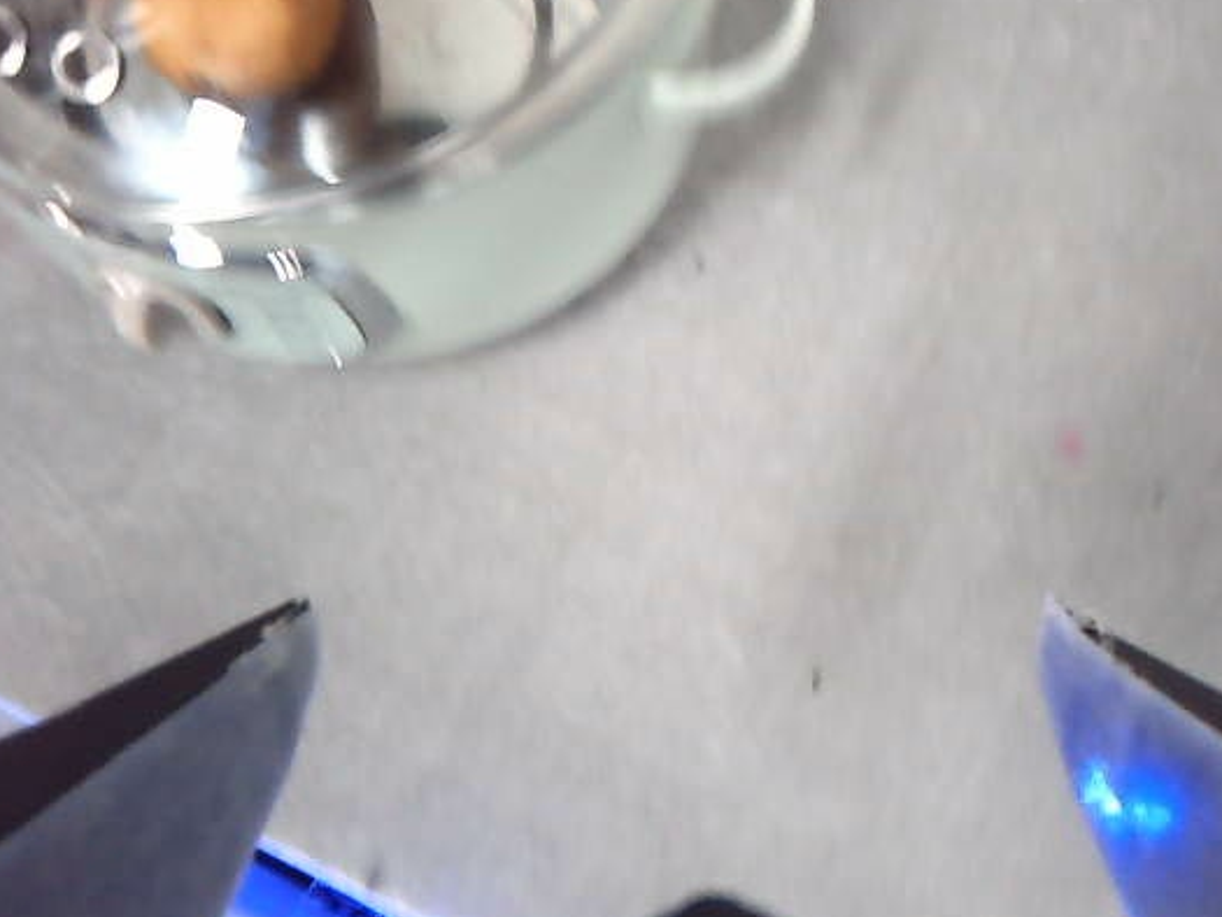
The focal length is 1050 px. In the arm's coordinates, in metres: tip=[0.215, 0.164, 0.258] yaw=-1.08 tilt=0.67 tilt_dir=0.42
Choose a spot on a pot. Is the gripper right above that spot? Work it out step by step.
Pot: at (517, 219)
Where the gripper would land: (654, 702)
Error right in the image ≈ -0.045 m
Error up in the image ≈ 0.132 m
Image right, in the arm's axes = (cos(yaw), sin(yaw)) = (cos(-1.08), sin(-1.08)) = (0.471, -0.882)
Image up, in the arm's axes = (-sin(yaw), cos(yaw)) = (0.882, 0.471)
Move = error right × image right + error up × image up = -0.045 × (0.471, -0.882) + 0.132 × (0.882, 0.471) = (0.095, 0.102) m
New position = tip + move = (0.215, 0.164) + (0.095, 0.102) = (0.310, 0.266) m
Length of the move = √(0.095² + 0.102²) = 0.139 m
Lined up (within 0.02 m)? 0.139 ≥ 0.02, so no
